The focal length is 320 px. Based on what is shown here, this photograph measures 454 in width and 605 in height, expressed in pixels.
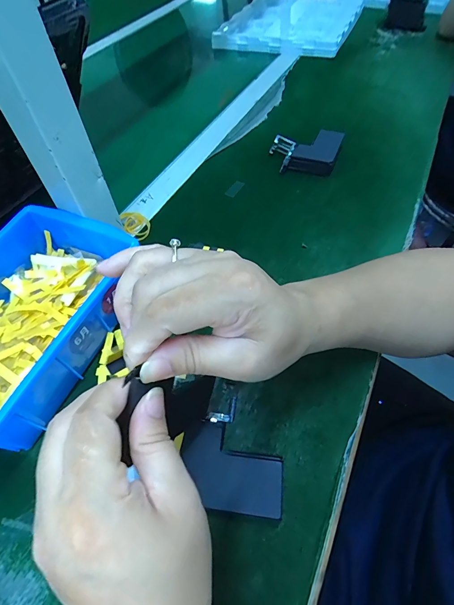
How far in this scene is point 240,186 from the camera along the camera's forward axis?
447mm

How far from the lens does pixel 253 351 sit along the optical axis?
15.9 centimetres

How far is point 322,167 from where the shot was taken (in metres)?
0.44

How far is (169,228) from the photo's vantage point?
399mm

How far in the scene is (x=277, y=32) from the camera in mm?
728

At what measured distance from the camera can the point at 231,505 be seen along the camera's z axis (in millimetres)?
221

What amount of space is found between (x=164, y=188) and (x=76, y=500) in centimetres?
40.2

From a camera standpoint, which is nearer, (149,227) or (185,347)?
(185,347)

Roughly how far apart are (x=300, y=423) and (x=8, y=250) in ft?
1.05

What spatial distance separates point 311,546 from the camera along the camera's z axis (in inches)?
8.42

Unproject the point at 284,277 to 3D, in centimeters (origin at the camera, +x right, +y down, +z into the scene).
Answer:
(6.3, -2.7, 35.1)

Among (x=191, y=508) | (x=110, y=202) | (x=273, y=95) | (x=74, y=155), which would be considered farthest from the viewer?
(x=273, y=95)

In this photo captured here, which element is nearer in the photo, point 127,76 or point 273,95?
point 273,95

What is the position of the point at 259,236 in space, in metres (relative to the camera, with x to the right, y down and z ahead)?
(0.039, -0.079, 0.384)

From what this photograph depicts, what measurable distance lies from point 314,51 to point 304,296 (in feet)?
2.31

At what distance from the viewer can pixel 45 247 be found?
0.35m

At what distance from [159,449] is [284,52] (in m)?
0.81

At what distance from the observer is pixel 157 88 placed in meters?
1.52

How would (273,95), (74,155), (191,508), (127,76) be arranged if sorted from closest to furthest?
(191,508) < (74,155) < (273,95) < (127,76)

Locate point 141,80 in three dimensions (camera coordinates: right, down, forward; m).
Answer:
(-0.375, -0.976, 1.415)

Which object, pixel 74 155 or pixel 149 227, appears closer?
pixel 74 155

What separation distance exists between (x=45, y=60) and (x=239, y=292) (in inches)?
9.01

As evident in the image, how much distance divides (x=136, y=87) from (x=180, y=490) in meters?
1.72
